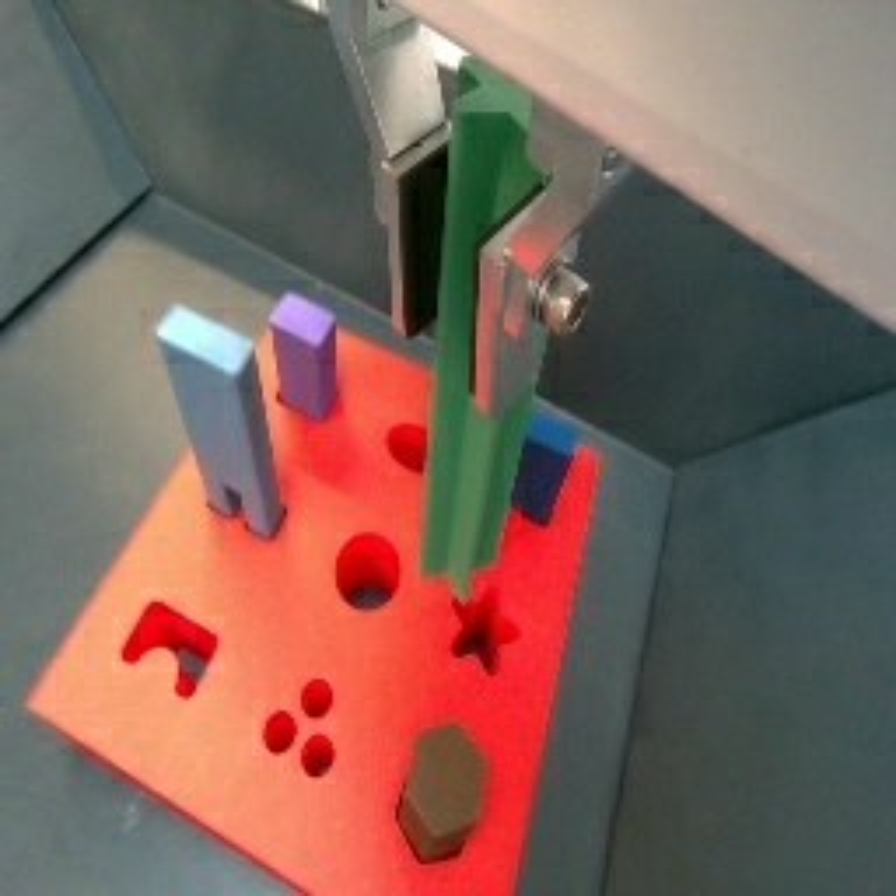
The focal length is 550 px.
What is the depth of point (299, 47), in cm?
37.4
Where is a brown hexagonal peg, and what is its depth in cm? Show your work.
Pixel: (439, 799)
Opposite edges: (404, 791), (481, 791)
Span in the image = 481 − 404 = 77 px
Physical span ≈ 2.9 cm
Depth = focal length × physical span / span in the image = 550 × 2.9 / 77 = 20.7 cm
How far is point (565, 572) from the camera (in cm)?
31.0
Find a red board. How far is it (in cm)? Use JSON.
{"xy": [211, 649], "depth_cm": 29.0}
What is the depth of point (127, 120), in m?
0.477
